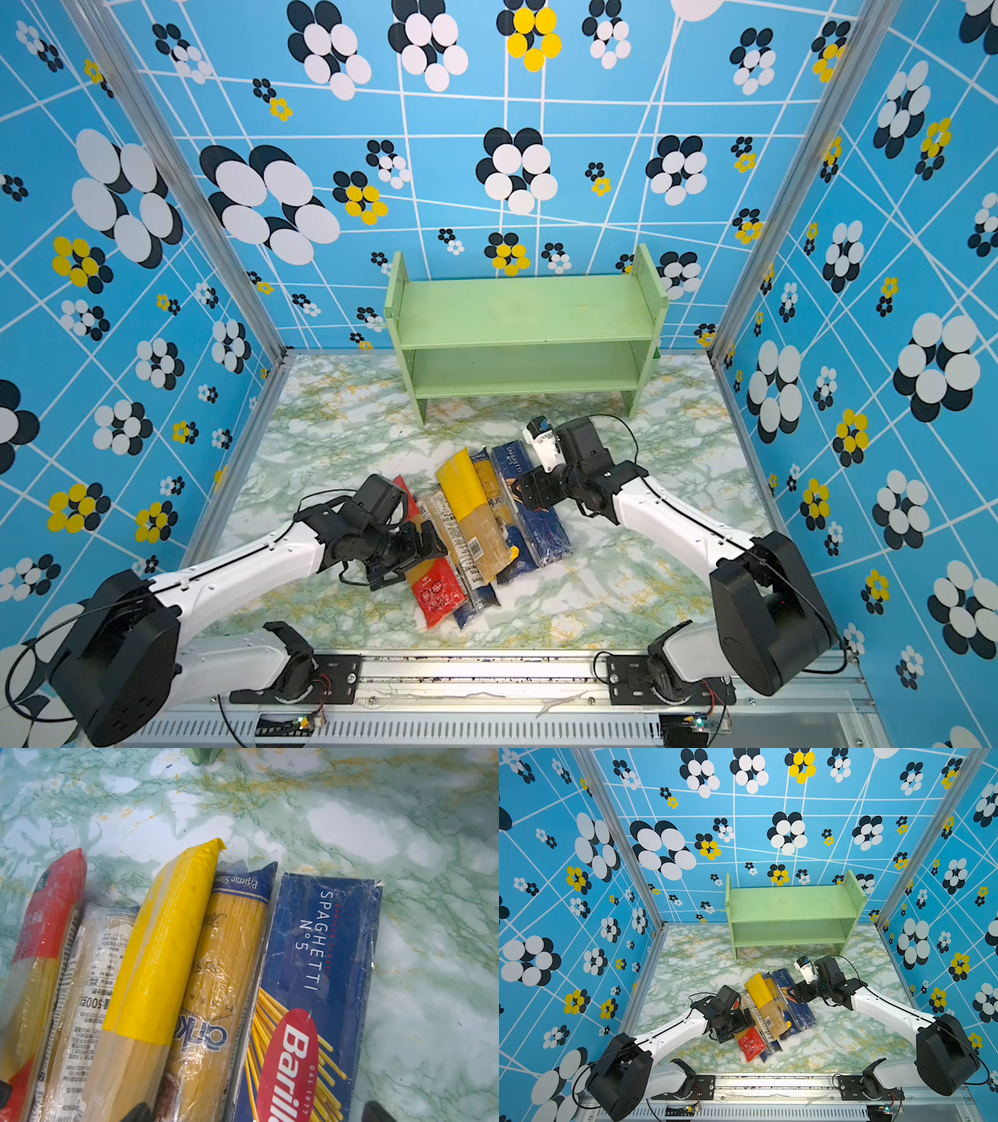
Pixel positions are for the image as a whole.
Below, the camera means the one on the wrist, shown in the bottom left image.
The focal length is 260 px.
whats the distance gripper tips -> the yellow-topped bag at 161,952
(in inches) 4.7
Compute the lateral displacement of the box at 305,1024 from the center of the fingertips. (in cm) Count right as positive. 3.3
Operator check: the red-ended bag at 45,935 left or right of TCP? left
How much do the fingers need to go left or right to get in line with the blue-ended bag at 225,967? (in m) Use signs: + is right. -0.020
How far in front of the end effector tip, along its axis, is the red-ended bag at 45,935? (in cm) 15.3
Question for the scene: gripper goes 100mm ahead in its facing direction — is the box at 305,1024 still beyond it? No
